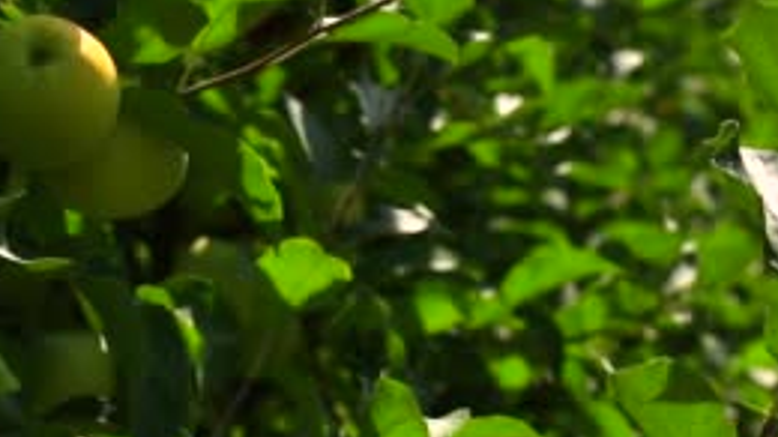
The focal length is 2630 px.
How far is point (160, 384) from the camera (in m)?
1.222
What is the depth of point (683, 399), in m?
1.149
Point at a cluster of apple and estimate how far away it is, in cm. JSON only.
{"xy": [46, 121], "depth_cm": 112.6}
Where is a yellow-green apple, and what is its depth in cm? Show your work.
Pixel: (43, 94)
Edges: (28, 16), (61, 169)
Apparent size = sqrt((61 - 28)^2 + (169 - 16)^2) = 157 px
True size: about 6.7 cm
Depth = focal length * true size / apparent size = 2630 * 6.7 / 157 = 112.2 cm
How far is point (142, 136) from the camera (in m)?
1.207
